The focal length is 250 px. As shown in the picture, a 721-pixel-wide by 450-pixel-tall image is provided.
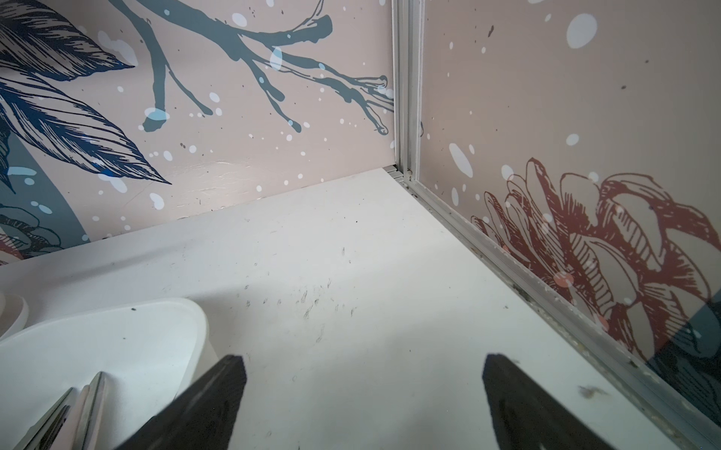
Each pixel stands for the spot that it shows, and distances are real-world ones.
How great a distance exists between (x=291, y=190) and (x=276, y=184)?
53 millimetres

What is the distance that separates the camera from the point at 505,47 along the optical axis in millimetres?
281

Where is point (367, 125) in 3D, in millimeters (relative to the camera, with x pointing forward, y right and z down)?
(493, 18, -179)

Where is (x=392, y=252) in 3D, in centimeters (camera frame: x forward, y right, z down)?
(31.2, 4.2, 3.3)

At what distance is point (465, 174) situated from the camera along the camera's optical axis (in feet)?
1.298

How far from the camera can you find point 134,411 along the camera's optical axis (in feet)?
0.619

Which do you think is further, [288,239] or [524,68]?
[288,239]

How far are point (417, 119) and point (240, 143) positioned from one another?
0.319m

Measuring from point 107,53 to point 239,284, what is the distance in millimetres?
359

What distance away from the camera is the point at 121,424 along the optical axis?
183 mm

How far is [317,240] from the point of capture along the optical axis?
0.338m

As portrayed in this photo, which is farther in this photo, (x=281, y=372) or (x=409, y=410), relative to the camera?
(x=281, y=372)

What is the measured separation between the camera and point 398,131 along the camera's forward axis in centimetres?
50.6

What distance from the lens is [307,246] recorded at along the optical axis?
0.329m

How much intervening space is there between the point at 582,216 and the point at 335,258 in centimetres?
26.3

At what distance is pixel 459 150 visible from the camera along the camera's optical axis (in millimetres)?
396

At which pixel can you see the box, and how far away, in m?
[116,331], 0.216 m

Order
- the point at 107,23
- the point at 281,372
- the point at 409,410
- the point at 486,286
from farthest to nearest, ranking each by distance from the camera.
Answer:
1. the point at 107,23
2. the point at 486,286
3. the point at 281,372
4. the point at 409,410
